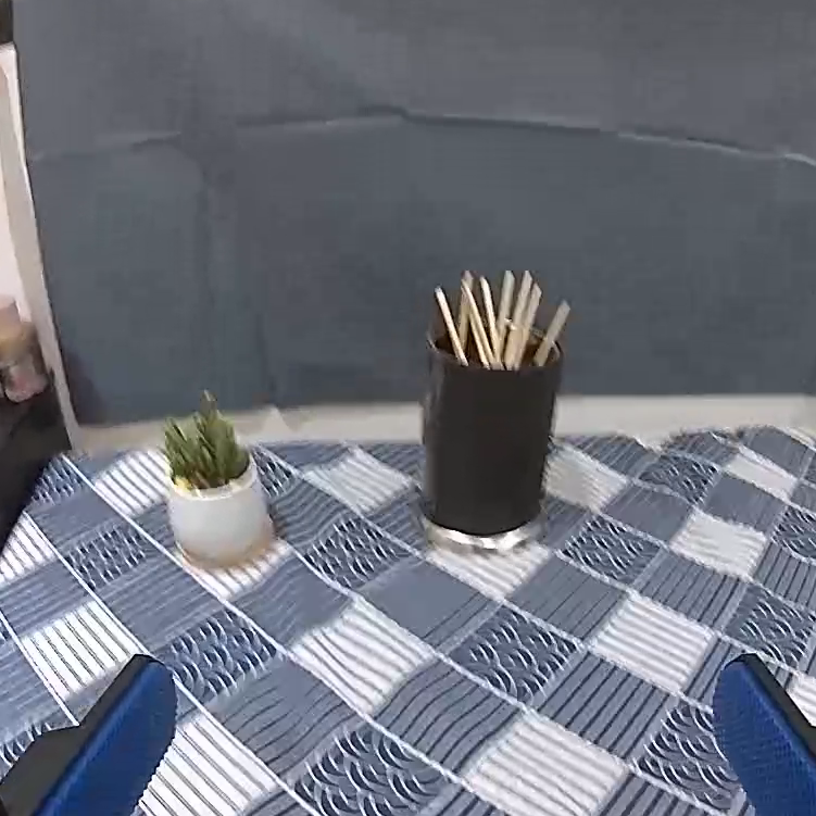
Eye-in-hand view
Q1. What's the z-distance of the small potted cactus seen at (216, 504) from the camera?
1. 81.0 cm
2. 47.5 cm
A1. 2. 47.5 cm

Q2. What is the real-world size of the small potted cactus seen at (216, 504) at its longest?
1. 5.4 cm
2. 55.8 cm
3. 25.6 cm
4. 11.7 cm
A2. 4. 11.7 cm

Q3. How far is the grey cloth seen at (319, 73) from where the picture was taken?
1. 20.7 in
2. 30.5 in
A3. 1. 20.7 in

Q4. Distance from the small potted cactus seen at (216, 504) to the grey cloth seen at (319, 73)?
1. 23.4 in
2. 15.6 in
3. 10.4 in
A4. 2. 15.6 in

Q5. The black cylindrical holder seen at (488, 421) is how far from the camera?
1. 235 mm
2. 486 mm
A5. 2. 486 mm

